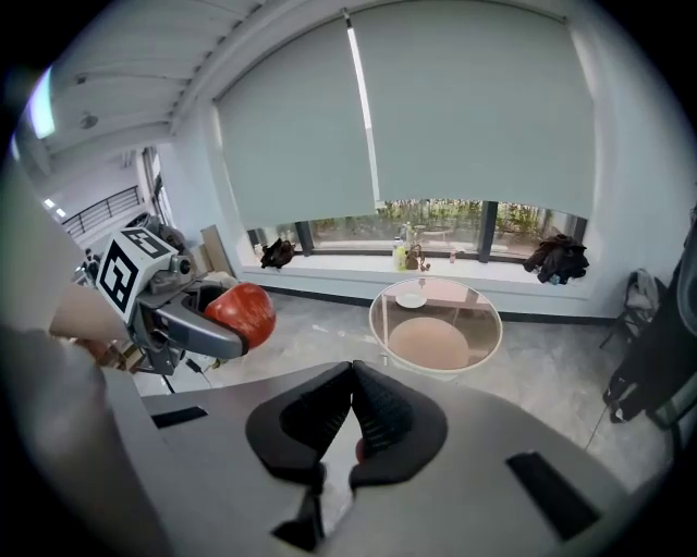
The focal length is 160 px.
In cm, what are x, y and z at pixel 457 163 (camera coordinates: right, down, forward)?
(75.4, -80.8, 89.4)

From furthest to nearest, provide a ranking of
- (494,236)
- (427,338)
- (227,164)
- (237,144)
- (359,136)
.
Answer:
(227,164) → (237,144) → (494,236) → (359,136) → (427,338)

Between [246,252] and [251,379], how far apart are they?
170.1 cm

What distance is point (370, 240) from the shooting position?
1686mm

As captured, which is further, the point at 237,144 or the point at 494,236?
the point at 237,144

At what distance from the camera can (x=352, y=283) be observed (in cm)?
149.9

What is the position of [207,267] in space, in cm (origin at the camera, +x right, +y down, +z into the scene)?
(-263.8, -21.3, 247.8)

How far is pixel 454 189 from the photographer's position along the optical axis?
39.16 inches

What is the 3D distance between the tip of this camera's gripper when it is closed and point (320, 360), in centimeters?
122.3

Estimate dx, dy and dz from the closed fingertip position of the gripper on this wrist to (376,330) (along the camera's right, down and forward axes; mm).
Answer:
(126, 185, 626)

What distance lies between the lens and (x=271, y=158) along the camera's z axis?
1331mm

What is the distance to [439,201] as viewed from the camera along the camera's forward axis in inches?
49.03

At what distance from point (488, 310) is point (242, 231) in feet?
8.797

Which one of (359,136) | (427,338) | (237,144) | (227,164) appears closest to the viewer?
(427,338)

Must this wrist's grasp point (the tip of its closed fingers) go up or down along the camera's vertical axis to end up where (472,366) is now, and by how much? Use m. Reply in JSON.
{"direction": "down", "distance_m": 0.267}

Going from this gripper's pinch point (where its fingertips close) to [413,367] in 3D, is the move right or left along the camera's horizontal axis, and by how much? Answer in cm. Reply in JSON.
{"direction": "right", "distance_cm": 23.8}

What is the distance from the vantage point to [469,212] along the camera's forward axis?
118.2 centimetres

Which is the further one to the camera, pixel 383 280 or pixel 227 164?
pixel 227 164

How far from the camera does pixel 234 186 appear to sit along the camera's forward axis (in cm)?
166.5

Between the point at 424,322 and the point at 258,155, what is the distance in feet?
6.848

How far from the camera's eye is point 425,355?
579mm

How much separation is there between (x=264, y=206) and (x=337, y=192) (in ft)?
3.092

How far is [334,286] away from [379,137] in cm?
132.9

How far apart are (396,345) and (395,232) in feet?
3.866

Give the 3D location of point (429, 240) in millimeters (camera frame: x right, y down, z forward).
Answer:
(754, -359, 1457)

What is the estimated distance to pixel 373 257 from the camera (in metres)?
1.568

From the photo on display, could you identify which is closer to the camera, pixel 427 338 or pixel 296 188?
pixel 427 338
